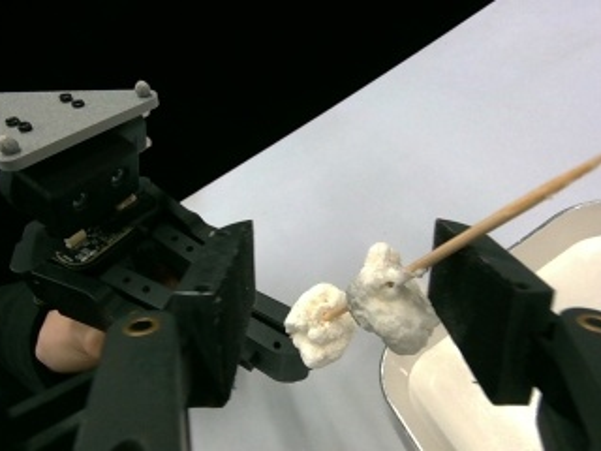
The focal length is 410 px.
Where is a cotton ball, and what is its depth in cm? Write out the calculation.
Position in the image: (391, 309)
Opposite edges: (359, 322), (417, 283)
Size in pixels = sqrt((417 - 359)^2 + (322 - 283)^2) = 70 px
True size ≈ 1.6 cm
Distance from the camera = focal length * true size / size in pixels = 410 * 1.6 / 70 = 9.4 cm
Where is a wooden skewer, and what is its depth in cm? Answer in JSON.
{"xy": [479, 232], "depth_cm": 8.6}
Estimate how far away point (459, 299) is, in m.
0.087
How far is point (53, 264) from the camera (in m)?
0.170
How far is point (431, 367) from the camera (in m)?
0.199
